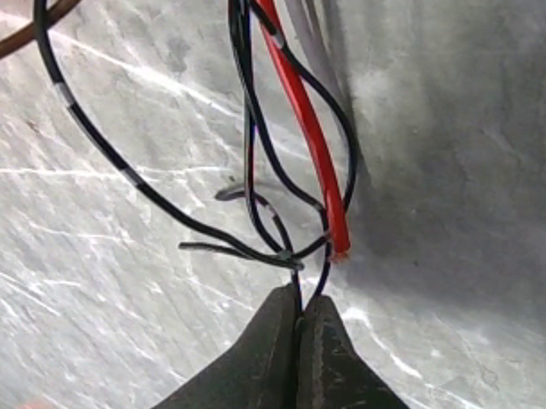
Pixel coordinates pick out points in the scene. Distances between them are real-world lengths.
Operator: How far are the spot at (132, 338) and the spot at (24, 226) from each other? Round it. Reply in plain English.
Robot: Between the spot at (132, 338) and the spot at (24, 226), the distance is 2 in.
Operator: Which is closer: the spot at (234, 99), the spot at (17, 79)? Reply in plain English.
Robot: Of the spot at (234, 99) and the spot at (17, 79), nearest the camera position is the spot at (234, 99).
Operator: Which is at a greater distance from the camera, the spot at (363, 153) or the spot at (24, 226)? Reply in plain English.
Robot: When the spot at (363, 153) and the spot at (24, 226) are compared by camera distance, the farther is the spot at (24, 226).
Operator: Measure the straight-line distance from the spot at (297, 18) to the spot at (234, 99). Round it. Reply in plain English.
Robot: The segment joining the spot at (297, 18) and the spot at (234, 99) has a length of 1 in.
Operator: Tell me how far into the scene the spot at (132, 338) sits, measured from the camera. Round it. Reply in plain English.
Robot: From the lens, the spot at (132, 338) is about 10 in away.
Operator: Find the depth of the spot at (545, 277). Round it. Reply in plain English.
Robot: The spot at (545, 277) lies at roughly 5 in from the camera.
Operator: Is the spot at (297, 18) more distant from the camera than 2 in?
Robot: Yes
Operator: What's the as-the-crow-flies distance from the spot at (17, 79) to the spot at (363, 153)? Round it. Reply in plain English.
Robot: The real-world distance between the spot at (17, 79) and the spot at (363, 153) is approximately 4 in.
